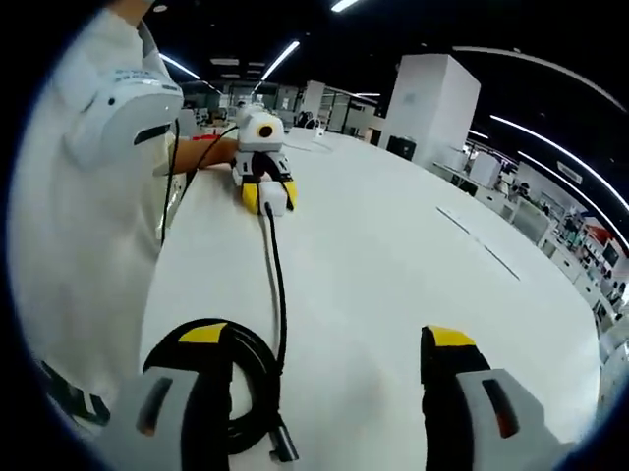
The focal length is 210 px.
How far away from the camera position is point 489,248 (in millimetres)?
403

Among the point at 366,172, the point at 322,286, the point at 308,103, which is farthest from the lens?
the point at 308,103

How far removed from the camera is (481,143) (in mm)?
3778

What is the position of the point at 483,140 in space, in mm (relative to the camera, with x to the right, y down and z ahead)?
(4008, -2526, 3712)

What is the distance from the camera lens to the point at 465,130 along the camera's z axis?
8.452ft

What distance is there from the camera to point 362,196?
1.672 ft

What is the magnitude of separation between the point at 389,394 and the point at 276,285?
0.144 m

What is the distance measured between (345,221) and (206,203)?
0.823ft

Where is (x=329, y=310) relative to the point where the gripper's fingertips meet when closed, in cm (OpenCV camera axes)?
(-0.8, 1.0, 5.7)

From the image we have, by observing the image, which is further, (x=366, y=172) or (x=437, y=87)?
(x=437, y=87)

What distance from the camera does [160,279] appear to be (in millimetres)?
161

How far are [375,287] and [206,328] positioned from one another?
7.07 inches

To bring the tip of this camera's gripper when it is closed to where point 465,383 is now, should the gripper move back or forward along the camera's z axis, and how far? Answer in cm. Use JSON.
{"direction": "back", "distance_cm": 7.7}

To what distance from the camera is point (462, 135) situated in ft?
8.580

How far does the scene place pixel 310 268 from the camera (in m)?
0.233

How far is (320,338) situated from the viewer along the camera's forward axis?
0.513 ft

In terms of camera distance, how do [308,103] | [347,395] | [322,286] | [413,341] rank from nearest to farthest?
[347,395] → [413,341] → [322,286] → [308,103]

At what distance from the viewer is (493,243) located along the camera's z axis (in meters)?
0.441

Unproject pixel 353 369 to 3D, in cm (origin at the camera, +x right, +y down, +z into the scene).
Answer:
(2.1, 9.8, 13.5)

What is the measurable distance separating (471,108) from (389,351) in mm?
4081

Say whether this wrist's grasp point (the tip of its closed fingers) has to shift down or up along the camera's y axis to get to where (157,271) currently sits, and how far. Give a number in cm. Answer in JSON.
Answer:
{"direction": "up", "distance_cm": 2.1}

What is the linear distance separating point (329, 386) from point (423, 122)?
3.302m

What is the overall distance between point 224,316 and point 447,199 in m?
0.892

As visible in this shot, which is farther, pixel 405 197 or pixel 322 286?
pixel 405 197

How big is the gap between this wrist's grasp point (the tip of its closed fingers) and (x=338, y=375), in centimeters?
4.4

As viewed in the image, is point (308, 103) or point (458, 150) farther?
point (308, 103)

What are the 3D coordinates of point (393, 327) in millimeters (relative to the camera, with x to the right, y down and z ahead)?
(64, 83, 178)
